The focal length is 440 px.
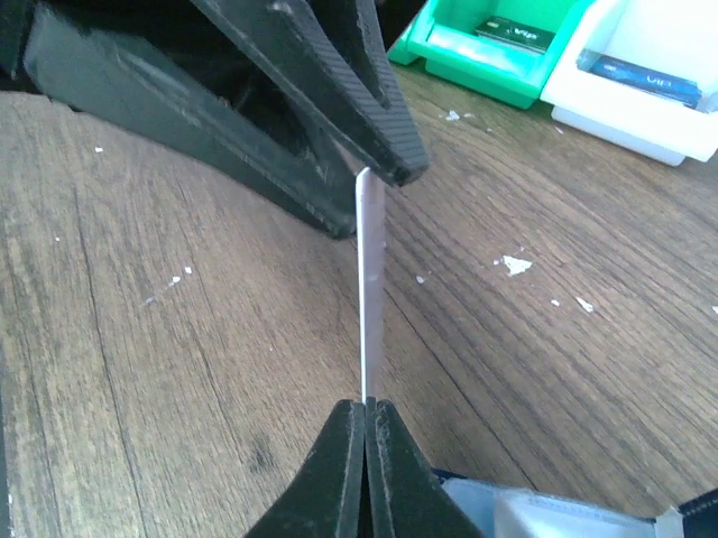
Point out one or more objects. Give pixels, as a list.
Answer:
- thin pale credit card (368,280)

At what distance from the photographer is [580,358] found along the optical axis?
214 millimetres

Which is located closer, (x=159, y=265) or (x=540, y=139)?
(x=159, y=265)

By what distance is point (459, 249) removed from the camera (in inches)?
10.23

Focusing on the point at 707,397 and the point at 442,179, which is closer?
the point at 707,397

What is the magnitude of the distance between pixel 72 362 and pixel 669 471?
10.43 inches

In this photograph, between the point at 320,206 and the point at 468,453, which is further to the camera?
the point at 468,453

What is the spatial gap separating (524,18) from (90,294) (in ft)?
1.57

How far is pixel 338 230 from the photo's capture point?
10.1cm

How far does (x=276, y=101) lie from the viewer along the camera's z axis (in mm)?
92

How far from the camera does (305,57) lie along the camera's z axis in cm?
8.0

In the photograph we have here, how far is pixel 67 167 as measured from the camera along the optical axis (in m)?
0.29

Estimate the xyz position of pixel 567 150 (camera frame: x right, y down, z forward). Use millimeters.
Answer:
(163, -91, 336)

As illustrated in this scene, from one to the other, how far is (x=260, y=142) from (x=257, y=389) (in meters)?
0.13

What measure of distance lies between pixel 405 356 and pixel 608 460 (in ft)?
0.31

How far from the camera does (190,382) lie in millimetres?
196

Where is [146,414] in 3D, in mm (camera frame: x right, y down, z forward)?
(-90, 62, 185)

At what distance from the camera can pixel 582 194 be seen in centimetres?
30.1
